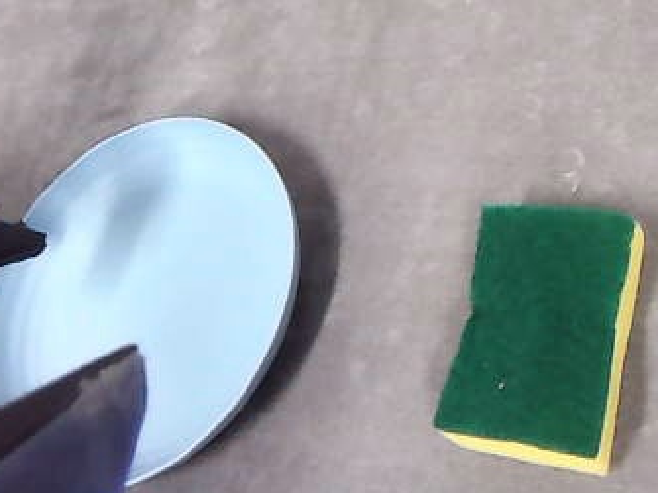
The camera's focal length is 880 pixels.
1. Determine which is closer to the fingertips between the plate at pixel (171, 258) and the sponge.
The sponge
